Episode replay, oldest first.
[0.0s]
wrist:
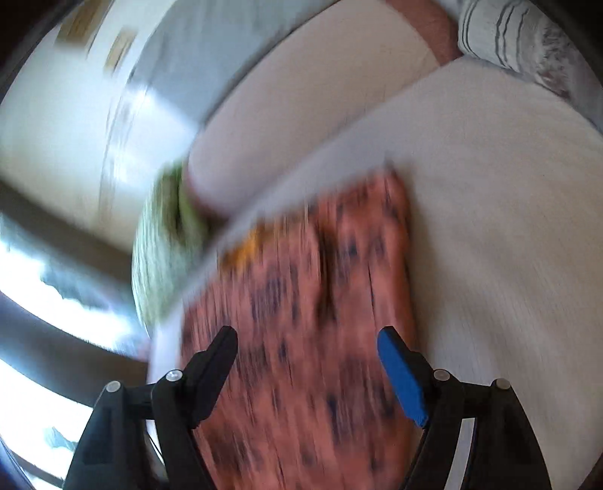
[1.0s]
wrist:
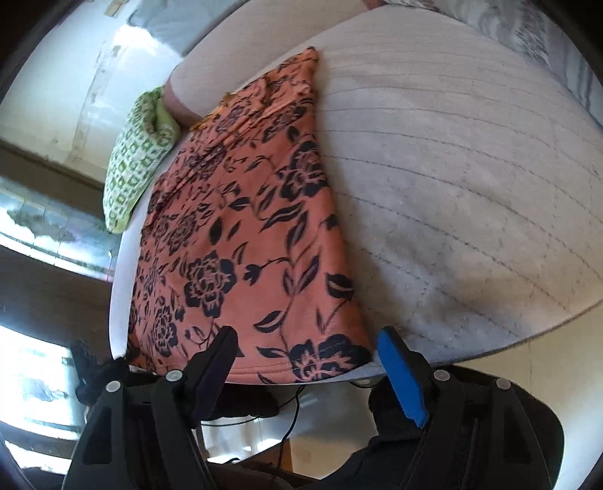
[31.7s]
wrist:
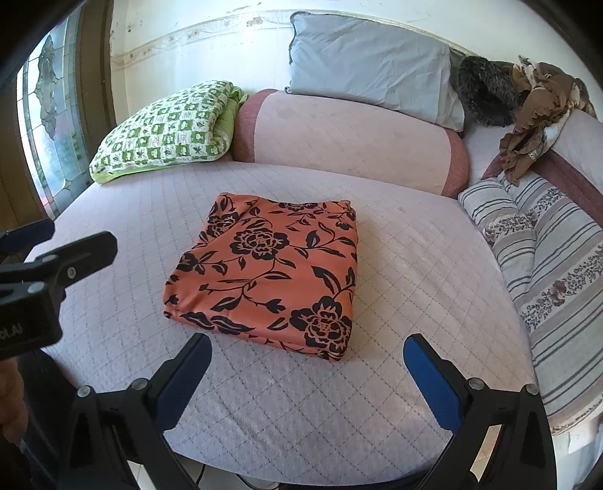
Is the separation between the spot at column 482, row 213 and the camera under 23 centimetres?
No.
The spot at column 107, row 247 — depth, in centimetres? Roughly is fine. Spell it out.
Nine centimetres.
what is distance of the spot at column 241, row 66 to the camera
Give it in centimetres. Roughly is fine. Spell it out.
Sixty-nine centimetres.
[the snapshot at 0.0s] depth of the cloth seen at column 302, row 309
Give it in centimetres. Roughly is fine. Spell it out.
Twenty-four centimetres.
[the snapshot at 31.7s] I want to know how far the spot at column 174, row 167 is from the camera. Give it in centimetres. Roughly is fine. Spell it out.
Sixty-one centimetres.
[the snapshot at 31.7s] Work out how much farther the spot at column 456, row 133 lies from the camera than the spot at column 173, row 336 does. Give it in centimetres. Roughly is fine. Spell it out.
Thirty-seven centimetres.
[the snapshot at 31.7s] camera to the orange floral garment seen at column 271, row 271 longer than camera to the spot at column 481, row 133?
No.
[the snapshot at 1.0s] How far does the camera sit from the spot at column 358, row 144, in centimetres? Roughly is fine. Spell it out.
Nineteen centimetres.
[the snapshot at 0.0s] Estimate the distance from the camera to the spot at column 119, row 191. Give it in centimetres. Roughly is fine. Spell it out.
Ninety centimetres.
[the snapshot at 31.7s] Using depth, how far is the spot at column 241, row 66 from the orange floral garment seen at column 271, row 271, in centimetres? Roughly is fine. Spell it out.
Ninety-four centimetres.
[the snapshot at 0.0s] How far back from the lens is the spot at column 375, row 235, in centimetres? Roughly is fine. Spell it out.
Twenty-two centimetres.
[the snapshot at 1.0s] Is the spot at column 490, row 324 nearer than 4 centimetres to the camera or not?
No.
